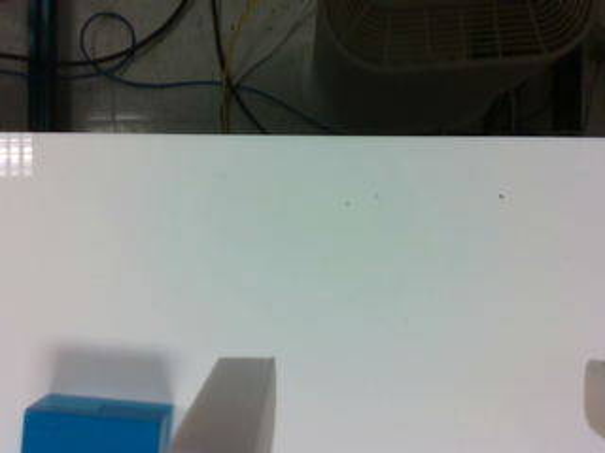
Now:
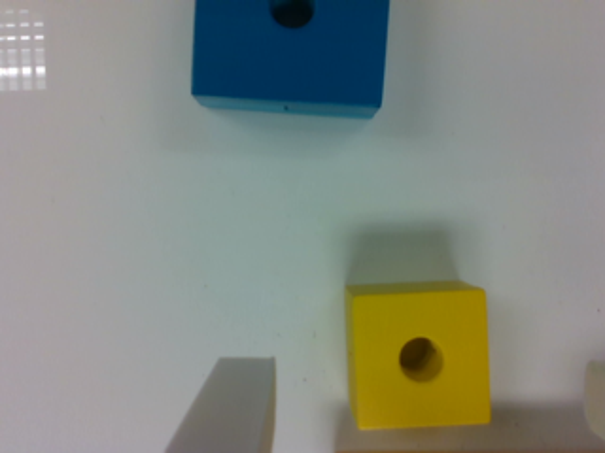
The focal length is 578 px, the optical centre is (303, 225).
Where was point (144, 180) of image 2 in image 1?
out of view
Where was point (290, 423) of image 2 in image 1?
out of view
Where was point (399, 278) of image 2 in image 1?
out of view
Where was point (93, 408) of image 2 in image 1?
out of view
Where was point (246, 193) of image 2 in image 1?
out of view
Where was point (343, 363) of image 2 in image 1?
out of view
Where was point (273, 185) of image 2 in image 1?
out of view
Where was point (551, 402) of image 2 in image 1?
out of view
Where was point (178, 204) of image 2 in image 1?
out of view
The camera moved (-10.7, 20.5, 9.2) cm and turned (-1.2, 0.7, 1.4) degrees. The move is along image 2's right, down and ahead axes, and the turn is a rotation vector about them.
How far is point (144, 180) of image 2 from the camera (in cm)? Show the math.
In image 1: out of view, so can't triangulate
Depth by eye ≈ 23.1 cm
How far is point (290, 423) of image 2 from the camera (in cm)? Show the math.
In image 1: out of view, so can't triangulate
Depth by eye ≈ 23.4 cm
